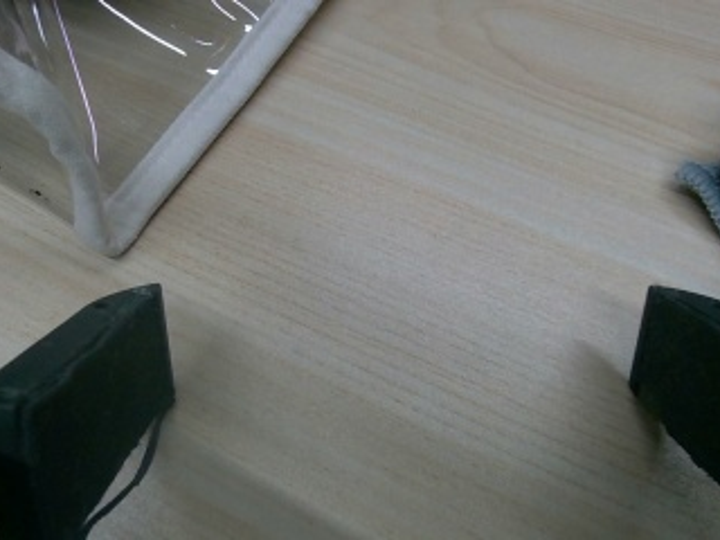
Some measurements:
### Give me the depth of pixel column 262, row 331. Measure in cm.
approx. 10.4 centimetres

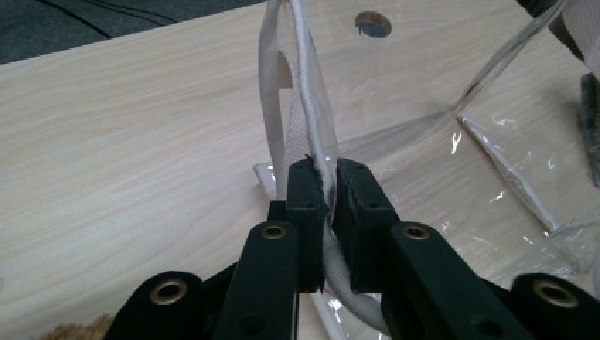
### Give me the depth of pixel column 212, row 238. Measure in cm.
approx. 26.2 centimetres

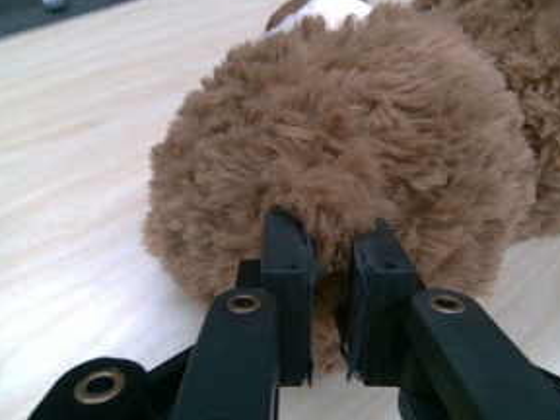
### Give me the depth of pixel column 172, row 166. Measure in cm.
approx. 14.2 centimetres

